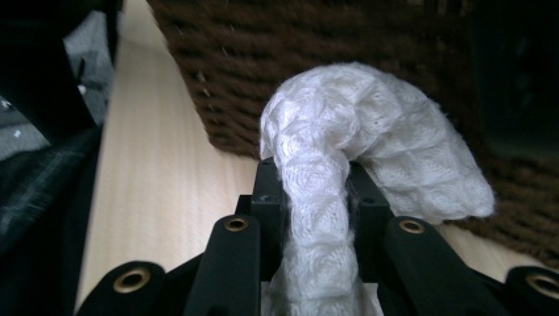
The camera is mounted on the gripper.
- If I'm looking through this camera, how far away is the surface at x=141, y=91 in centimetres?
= 20.6
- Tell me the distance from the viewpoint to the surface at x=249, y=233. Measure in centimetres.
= 6.6
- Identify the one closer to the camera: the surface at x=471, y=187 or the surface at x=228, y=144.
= surface at x=471, y=187
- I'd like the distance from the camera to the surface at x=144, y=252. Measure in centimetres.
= 15.0
